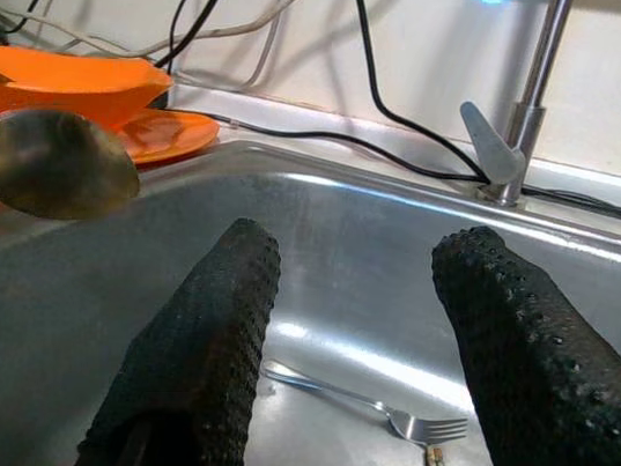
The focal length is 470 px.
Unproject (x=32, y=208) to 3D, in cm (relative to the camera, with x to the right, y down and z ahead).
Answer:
(-10.9, -1.0, 18.6)

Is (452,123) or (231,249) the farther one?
(452,123)

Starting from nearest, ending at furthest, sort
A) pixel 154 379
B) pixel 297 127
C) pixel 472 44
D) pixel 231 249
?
pixel 154 379, pixel 231 249, pixel 472 44, pixel 297 127

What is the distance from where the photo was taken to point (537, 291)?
72mm

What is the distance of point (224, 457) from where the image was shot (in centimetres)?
6.8

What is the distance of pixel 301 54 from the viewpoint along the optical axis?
20.47 inches

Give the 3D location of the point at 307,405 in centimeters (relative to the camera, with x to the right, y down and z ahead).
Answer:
(-0.3, 15.2, 41.5)

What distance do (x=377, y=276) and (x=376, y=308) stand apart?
0.101ft

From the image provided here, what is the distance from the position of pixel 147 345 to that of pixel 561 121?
18.51 inches

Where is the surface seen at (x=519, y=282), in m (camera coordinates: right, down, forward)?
(0.034, 0.008, 0.075)

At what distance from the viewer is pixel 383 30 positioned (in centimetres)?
47.1

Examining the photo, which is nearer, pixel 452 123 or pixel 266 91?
pixel 452 123

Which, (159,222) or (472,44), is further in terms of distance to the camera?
(472,44)

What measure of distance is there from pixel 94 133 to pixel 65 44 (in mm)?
556

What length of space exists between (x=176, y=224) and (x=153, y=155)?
5.7 centimetres

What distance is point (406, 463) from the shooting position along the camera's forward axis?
1.224 feet

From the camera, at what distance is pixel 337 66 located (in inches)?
20.02

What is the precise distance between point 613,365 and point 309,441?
36.1 centimetres

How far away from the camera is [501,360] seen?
73mm

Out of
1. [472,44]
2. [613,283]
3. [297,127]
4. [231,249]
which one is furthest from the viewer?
[297,127]

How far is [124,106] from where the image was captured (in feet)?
1.176

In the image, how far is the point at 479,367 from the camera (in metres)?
0.081
